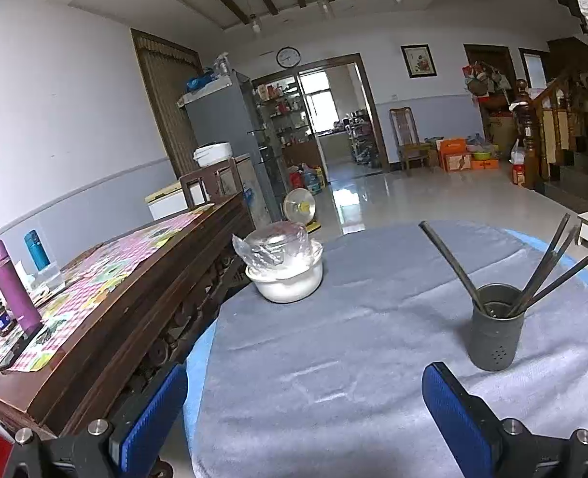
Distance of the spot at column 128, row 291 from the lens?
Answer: roughly 0.465 metres
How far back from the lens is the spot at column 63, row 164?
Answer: roughly 1.312 metres
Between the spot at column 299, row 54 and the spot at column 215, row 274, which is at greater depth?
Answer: the spot at column 299, row 54
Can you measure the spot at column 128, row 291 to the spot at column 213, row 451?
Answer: roughly 0.306 metres
